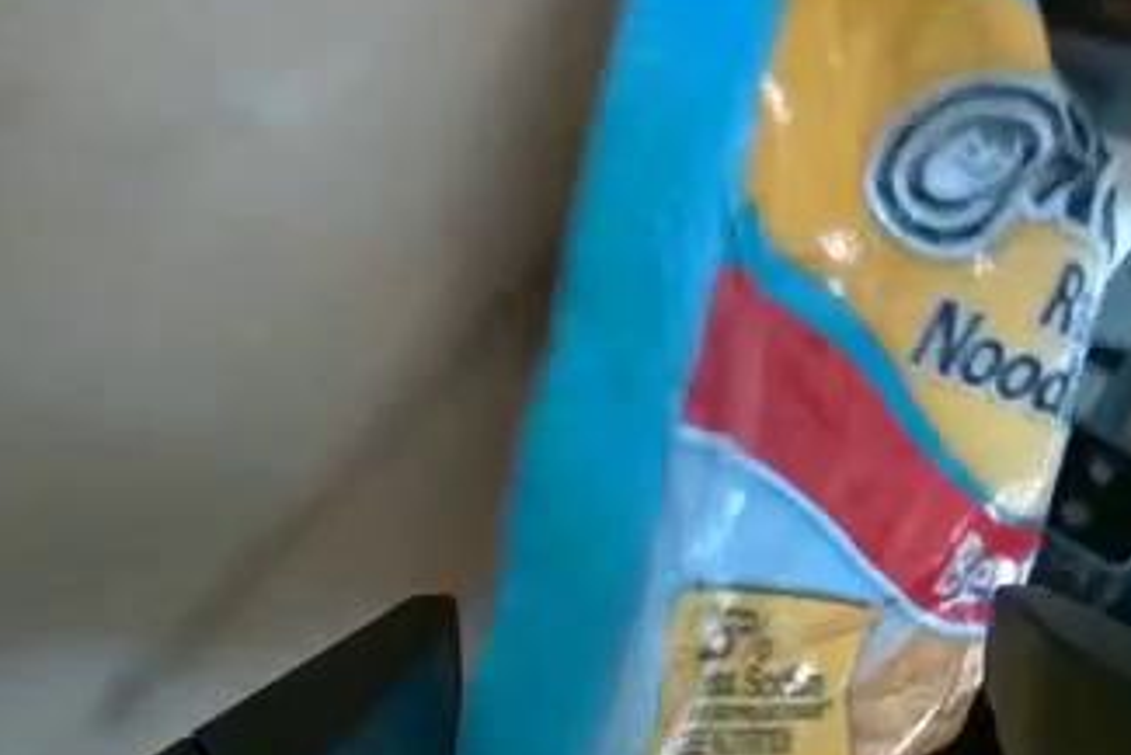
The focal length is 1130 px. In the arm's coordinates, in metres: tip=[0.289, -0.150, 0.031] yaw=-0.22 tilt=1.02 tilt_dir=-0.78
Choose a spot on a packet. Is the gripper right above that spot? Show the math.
Packet: pixel (833, 384)
Going straight down, the gripper lands at: (698, 613)
Offset right in the image ≈ 0.026 m
Offset up in the image ≈ 0.010 m
Image right, in the arm's axes = (cos(yaw), sin(yaw)) = (cos(-0.22), sin(-0.22)) = (0.976, -0.218)
Image up, in the arm's axes = (-sin(yaw), cos(yaw)) = (0.218, 0.976)
Move = offset right × image right + offset up × image up = 0.026 × (0.976, -0.218) + 0.010 × (0.218, 0.976) = (0.028, 0.004) m
Goal = tip + move = (0.289, -0.150) + (0.028, 0.004) = (0.317, -0.146) m
Length of the move = √(0.028² + 0.004²) = 0.028 m
Lined up (within 0.02 m)? 0.028 ≥ 0.02, so no
